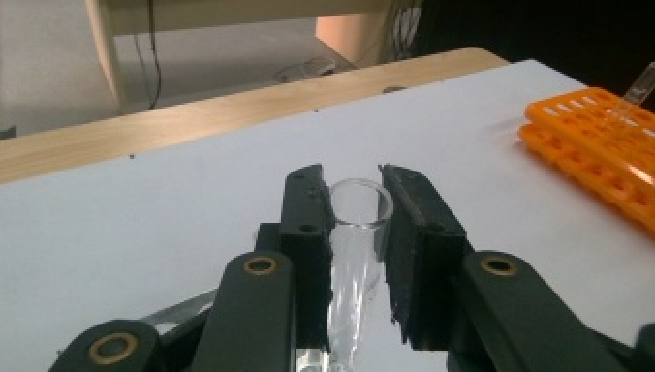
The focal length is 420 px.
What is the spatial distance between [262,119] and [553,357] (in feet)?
1.47

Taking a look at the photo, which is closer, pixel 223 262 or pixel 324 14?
pixel 223 262

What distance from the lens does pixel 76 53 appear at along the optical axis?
1.99 meters

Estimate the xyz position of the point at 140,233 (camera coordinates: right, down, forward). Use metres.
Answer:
(-0.139, 0.035, 0.304)

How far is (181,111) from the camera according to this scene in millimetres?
473

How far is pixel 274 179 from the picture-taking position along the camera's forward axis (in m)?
0.37

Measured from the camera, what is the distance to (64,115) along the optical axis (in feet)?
5.22

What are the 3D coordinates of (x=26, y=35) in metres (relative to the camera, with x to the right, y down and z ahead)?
(-1.546, -0.772, 2.079)

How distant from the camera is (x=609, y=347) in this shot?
66 mm

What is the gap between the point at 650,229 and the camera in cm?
37.8

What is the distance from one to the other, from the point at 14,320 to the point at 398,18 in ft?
6.08

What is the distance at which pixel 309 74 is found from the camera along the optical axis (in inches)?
78.76

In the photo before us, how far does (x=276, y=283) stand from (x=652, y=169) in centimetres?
41.8

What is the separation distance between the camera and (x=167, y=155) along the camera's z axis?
37.9 centimetres

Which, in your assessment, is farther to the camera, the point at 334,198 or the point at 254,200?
the point at 254,200

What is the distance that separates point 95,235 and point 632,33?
1.27m

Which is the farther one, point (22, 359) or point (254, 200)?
point (254, 200)
